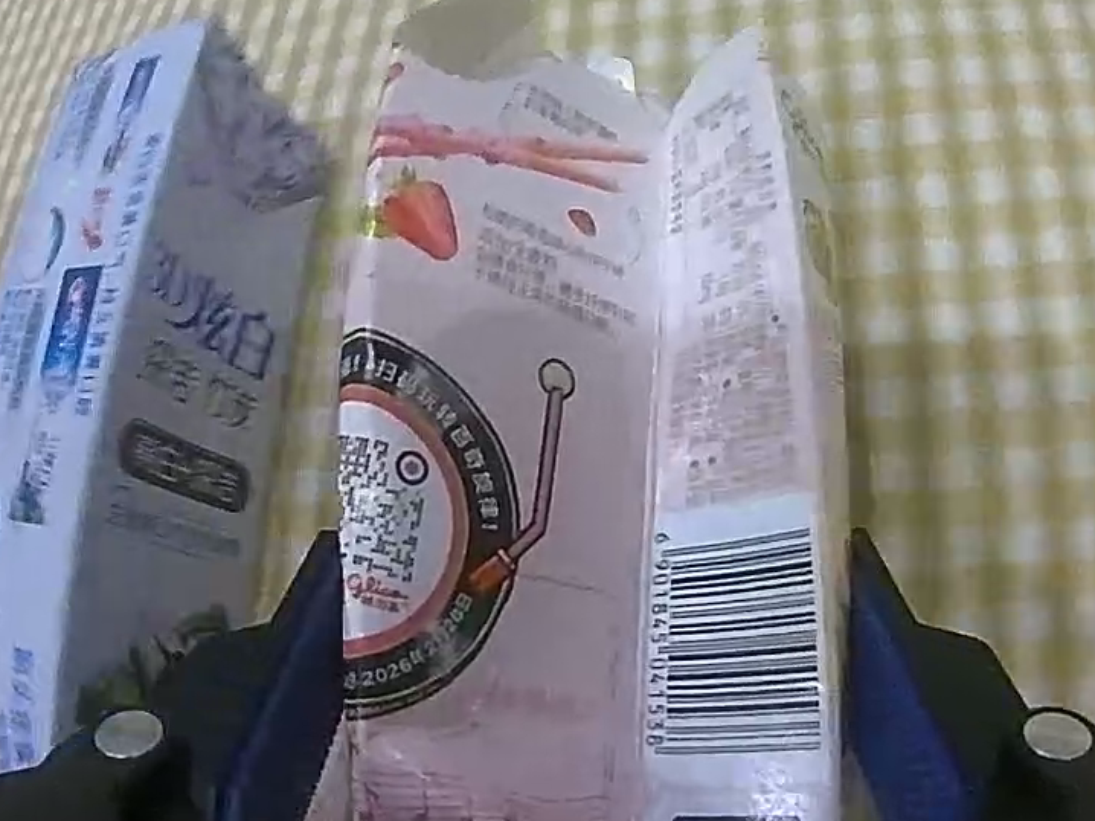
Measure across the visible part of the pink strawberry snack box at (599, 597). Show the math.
True size ≈ 5.5 cm
Endpoints: (345, 574), (842, 620)
Size in the image = sqrt((842 - 345)^2 + (620 - 574)^2) = 499 px
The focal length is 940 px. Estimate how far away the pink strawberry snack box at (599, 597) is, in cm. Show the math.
Distance from the camera = focal length * true size / size in the image = 940 * 5.5 / 499 = 10.4 cm
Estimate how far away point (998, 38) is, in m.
0.159
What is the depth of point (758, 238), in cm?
12.2
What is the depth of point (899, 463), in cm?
13.6
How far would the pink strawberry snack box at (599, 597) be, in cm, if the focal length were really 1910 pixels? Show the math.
Distance from the camera = focal length * true size / size in the image = 1910 * 5.5 / 499 = 21.1 cm
